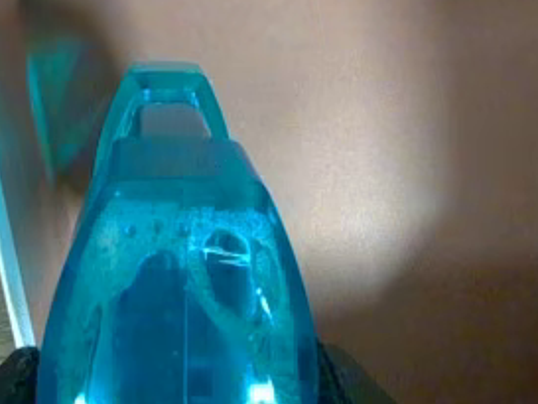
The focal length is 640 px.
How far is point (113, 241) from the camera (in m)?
0.079
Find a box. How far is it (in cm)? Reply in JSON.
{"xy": [491, 26], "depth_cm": 23.5}
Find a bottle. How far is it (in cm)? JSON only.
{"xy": [176, 399], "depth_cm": 7.1}
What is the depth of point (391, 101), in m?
0.239
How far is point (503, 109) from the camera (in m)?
0.240
